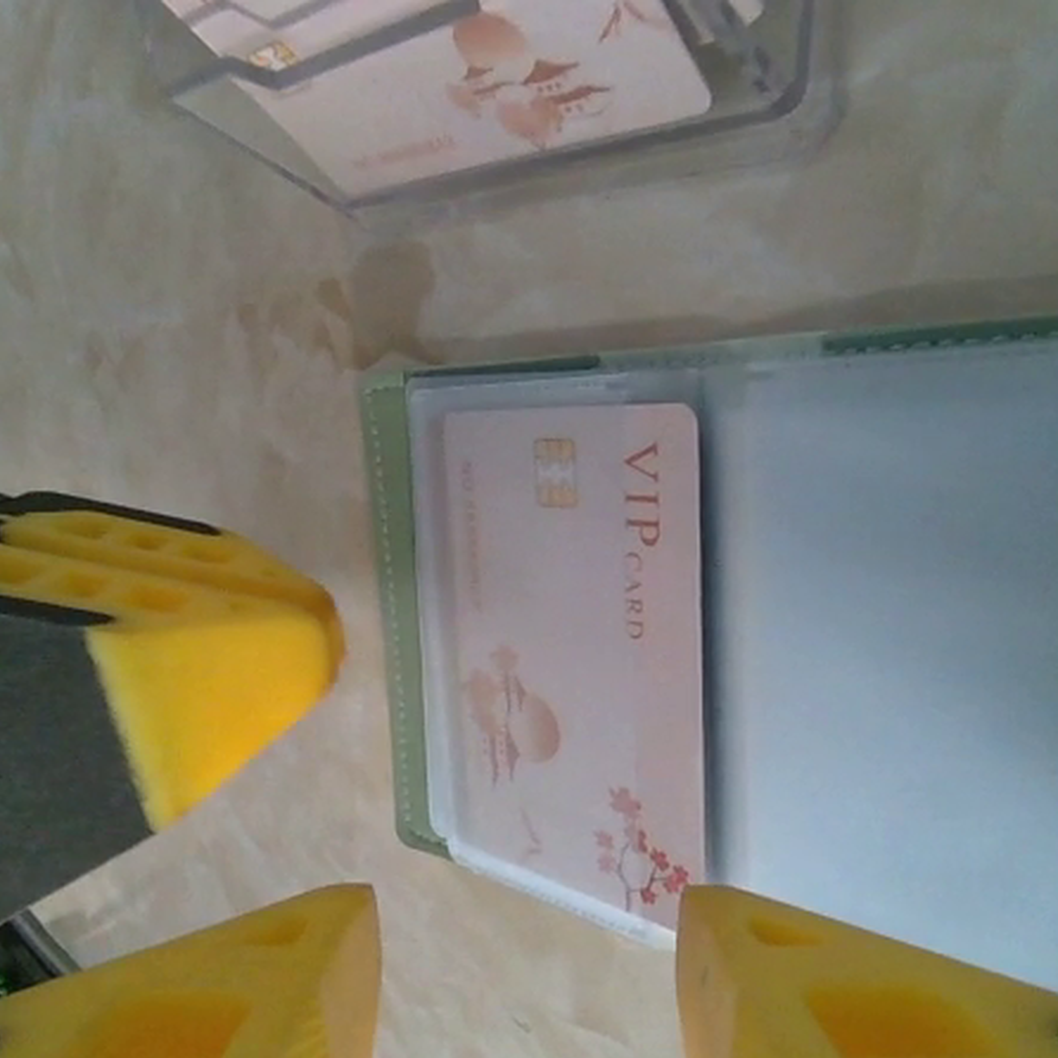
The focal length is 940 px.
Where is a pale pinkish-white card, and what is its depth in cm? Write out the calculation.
Pixel: (568, 499)
Endpoints: (569, 409), (581, 893)
Apparent size = sqrt((581 - 569)^2 + (893 - 409)^2) = 484 px
Physical size ≈ 8.7 cm
Depth = focal length * physical size / apparent size = 940 * 8.7 / 484 = 16.9 cm
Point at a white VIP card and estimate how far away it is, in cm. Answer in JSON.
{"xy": [527, 77], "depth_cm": 13.7}
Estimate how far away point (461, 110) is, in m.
0.149
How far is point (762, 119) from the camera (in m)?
0.130
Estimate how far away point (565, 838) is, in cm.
17.0
